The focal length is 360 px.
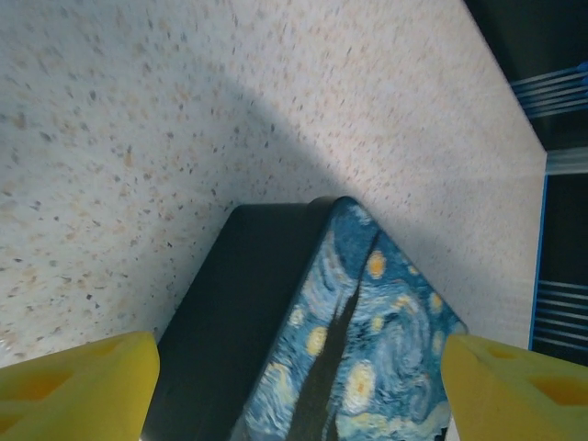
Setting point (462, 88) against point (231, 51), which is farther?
point (462, 88)

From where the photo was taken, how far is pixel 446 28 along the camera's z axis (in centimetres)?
38.2

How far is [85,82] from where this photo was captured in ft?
0.484

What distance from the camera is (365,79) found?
28.3 centimetres

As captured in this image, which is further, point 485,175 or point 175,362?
point 485,175

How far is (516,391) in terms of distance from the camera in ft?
0.206

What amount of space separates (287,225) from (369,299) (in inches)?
1.98

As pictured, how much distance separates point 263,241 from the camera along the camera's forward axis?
161mm

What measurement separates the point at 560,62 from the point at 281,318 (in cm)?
60.3

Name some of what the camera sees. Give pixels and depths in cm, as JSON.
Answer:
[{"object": "box", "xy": [367, 349], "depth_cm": 16.2}]

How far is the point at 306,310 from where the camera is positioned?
0.438ft

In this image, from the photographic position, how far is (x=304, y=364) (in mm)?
134

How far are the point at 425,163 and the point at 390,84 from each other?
91 mm

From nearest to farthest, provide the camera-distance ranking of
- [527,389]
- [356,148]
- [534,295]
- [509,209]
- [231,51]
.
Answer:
1. [527,389]
2. [231,51]
3. [356,148]
4. [509,209]
5. [534,295]

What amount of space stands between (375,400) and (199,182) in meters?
0.137

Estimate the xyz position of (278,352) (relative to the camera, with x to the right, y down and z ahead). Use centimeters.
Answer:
(-0.5, 4.6, 12.5)

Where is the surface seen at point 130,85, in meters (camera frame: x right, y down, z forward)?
(-0.074, -0.060, 0.160)

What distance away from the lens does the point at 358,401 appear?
15.8cm
